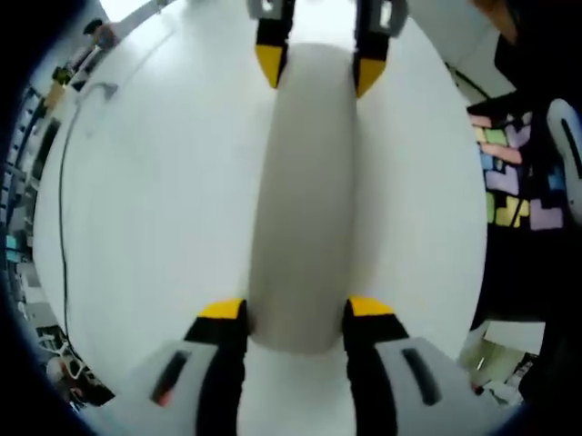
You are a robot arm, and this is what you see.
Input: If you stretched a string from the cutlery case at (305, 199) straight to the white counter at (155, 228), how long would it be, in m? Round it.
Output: Best guess: 0.13 m.
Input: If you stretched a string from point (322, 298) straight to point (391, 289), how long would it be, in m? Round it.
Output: Best guess: 0.07 m.
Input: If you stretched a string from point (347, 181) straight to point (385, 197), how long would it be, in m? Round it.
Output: Best guess: 0.05 m.
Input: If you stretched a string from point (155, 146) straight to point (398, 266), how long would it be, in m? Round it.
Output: Best guess: 0.24 m.
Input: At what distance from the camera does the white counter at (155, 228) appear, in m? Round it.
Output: 0.13 m from the camera.
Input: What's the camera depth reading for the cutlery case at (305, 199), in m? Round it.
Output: About 0.09 m from the camera.
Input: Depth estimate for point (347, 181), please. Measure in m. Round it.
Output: 0.10 m from the camera.
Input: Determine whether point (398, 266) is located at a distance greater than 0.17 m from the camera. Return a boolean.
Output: False
